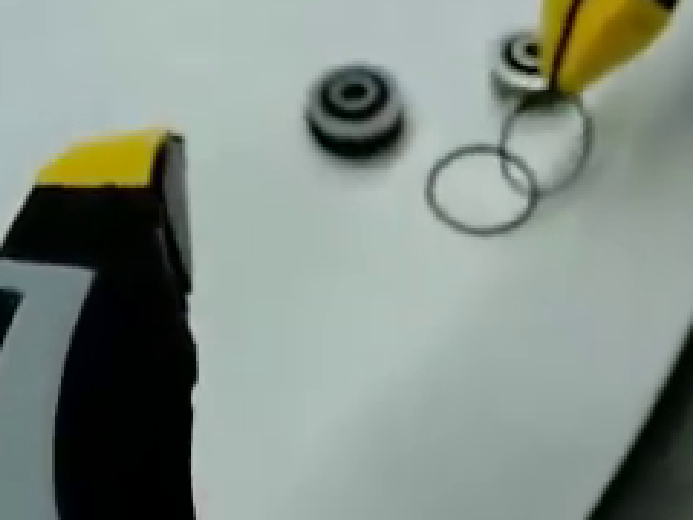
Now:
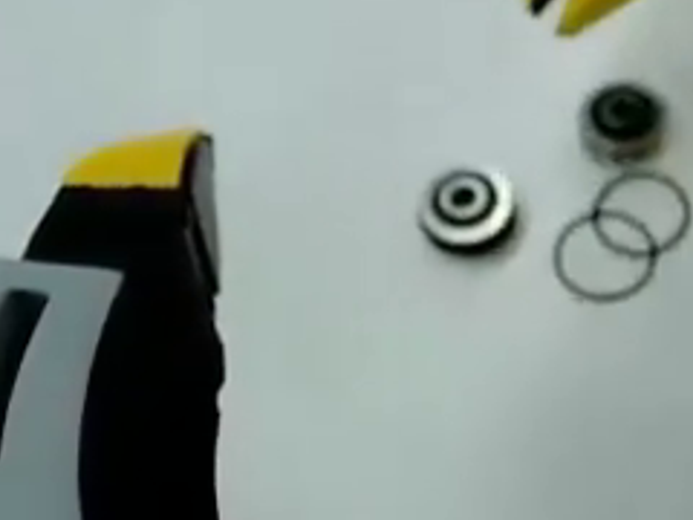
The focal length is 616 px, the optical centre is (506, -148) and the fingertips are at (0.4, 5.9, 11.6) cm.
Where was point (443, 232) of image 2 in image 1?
[326, 124]
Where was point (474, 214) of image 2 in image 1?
[360, 110]
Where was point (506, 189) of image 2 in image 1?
[399, 95]
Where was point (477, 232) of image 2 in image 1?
[360, 129]
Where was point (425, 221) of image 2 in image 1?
[312, 111]
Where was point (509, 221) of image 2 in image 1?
[394, 126]
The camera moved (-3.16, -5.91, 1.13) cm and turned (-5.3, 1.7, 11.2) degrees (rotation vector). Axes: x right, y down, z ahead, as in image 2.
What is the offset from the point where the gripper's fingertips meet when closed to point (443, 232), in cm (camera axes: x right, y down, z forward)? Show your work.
In image 1: (326, 124)
Lens distortion: too large to triangulate
Estimated depth ≈ 22.6 cm
Right of the camera ≈ -2.7 cm
Down from the camera ≈ 16.2 cm
From the fingertips = (right, down, depth) - fingertips = (-2.7, 16.2, 22.6) - (0.4, 5.9, 11.6) = (-3.1, 10.3, 11.0) cm
Is that point where the fingertips would close? no
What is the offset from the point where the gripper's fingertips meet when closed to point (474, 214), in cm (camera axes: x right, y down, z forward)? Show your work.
In image 1: (360, 110)
Lens distortion: too large to triangulate
Estimated depth ≈ 23.1 cm
Right of the camera ≈ -1.4 cm
Down from the camera ≈ 15.5 cm
From the fingertips = (right, down, depth) - fingertips = (-1.4, 15.5, 23.1) - (0.4, 5.9, 11.6) = (-1.8, 9.6, 11.5) cm
Is that point where the fingertips would close? no
